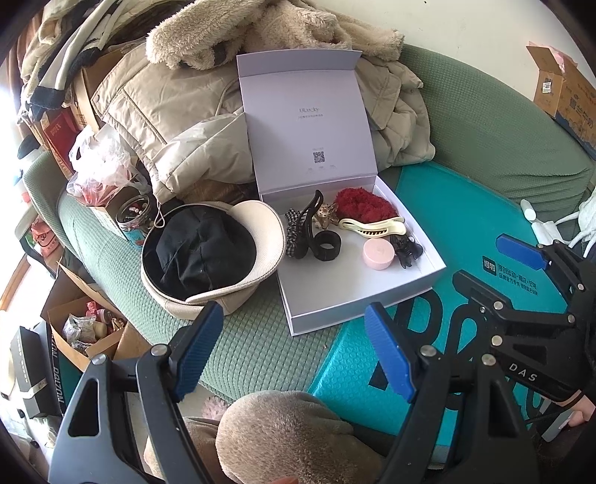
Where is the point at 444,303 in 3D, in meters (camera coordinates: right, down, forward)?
(0.266, 0.112, 0.332)

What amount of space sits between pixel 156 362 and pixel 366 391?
295mm

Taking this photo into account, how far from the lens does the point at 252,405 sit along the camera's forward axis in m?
0.197

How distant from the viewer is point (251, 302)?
354mm

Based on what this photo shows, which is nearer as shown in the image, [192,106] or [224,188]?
[192,106]

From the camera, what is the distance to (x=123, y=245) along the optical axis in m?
0.432

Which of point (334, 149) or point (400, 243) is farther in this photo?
point (334, 149)

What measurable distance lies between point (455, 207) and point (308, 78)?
47.1cm

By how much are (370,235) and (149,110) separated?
0.490 metres

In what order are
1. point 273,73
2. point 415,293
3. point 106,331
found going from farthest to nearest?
point 106,331 → point 273,73 → point 415,293

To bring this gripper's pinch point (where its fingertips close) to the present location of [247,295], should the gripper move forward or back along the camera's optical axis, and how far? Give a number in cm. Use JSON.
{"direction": "forward", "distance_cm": 19.3}

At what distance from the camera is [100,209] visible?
0.360m

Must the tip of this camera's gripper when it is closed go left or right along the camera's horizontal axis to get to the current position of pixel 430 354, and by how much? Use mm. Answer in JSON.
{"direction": "right", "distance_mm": 52}

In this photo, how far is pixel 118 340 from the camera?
1.648ft

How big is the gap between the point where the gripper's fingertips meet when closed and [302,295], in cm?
23.3

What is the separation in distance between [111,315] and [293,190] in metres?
0.769

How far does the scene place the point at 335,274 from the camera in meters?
0.378

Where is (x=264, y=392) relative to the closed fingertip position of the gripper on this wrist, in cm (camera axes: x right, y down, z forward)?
(-3.5, 14.5, 9.5)

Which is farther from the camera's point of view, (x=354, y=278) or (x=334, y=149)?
(x=334, y=149)

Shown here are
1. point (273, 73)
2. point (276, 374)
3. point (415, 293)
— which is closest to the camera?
point (276, 374)

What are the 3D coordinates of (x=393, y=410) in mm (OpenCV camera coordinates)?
(137, 237, 232)

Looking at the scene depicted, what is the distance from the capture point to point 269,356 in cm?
29.9

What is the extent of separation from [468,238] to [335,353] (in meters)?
0.405

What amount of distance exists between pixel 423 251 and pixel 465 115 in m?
0.538

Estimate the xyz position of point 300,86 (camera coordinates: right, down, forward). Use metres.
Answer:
(0.012, -0.314, 0.392)

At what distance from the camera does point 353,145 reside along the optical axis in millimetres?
432

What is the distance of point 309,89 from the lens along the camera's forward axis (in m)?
0.395
